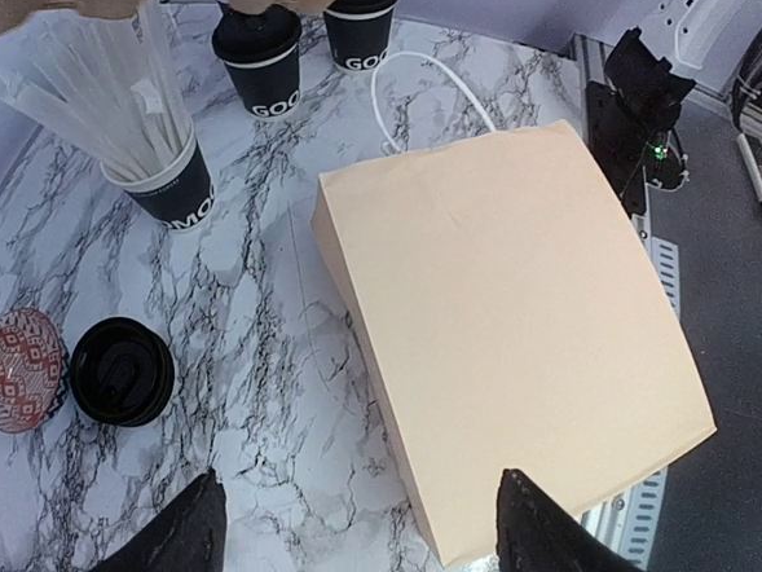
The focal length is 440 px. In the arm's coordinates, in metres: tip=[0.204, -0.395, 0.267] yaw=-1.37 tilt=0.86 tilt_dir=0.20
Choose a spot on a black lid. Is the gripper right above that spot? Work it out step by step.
Black lid: pixel (242, 38)
Going straight down, the gripper lands at: (363, 469)
Error right in the picture ≈ -0.104 m
Error up in the picture ≈ 0.354 m
Picture right, in the arm's axes = (cos(yaw), sin(yaw)) = (cos(-1.37), sin(-1.37)) = (0.199, -0.980)
Picture up, in the arm's axes = (-sin(yaw), cos(yaw)) = (0.980, 0.199)
Move = error right × picture right + error up × picture up = -0.104 × (0.199, -0.980) + 0.354 × (0.980, 0.199) = (0.326, 0.172) m
Goal = tip + move = (0.204, -0.395) + (0.326, 0.172) = (0.530, -0.223) m
Length of the move = √(0.326² + 0.172²) = 0.369 m
Lined up (within 0.02 m)? 0.369 ≥ 0.02, so no
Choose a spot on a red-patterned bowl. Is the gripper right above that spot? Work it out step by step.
Red-patterned bowl: pixel (25, 359)
Going straight down, the gripper lands at: (363, 469)
Error right in the picture ≈ -0.337 m
Error up in the picture ≈ 0.077 m
Picture right, in the arm's axes = (cos(yaw), sin(yaw)) = (cos(-1.37), sin(-1.37)) = (0.199, -0.980)
Picture up, in the arm's axes = (-sin(yaw), cos(yaw)) = (0.980, 0.199)
Move = error right × picture right + error up × picture up = -0.337 × (0.199, -0.980) + 0.077 × (0.980, 0.199) = (0.008, 0.346) m
Goal = tip + move = (0.204, -0.395) + (0.008, 0.346) = (0.212, -0.049) m
Length of the move = √(0.008² + 0.346²) = 0.346 m
Lined up (within 0.02 m)? 0.346 ≥ 0.02, so no
